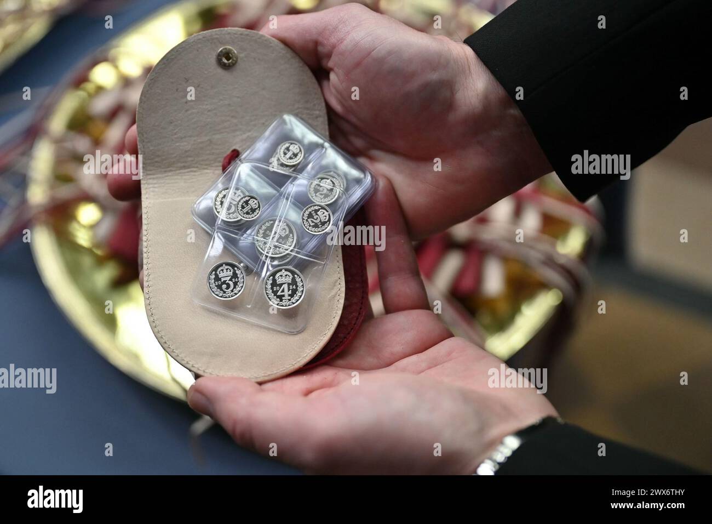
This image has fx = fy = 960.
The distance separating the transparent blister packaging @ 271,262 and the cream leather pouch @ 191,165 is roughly 6cm.
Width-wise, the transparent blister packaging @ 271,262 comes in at 5cm.
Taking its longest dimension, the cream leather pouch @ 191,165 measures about 15cm.
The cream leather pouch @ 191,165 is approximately 10cm in width.
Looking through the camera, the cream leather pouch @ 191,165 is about 41cm away.
